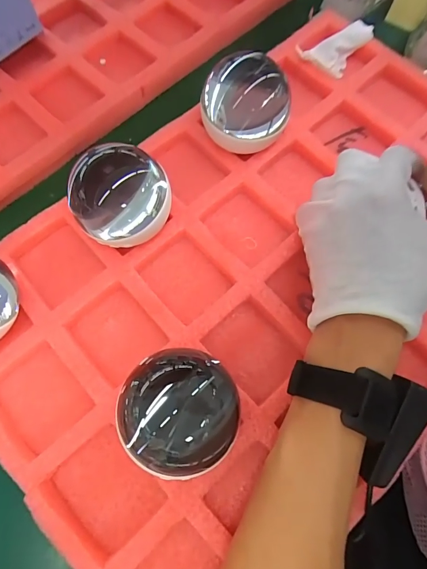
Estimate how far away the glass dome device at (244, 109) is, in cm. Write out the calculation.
Edges: (244, 50), (244, 154)
True size ≈ 9.0 cm
Apparent size = 154 - 50 = 104 px
Focal length ≈ 360 px
Depth = focal length · true size / apparent size = 360 · 9.0 / 104 = 31.2 cm
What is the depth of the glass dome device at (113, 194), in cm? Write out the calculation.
Edges: (119, 142), (119, 248)
True size ≈ 8.4 cm
Apparent size = 248 - 142 = 106 px
Depth = focal length · true size / apparent size = 360 · 8.4 / 106 = 28.5 cm
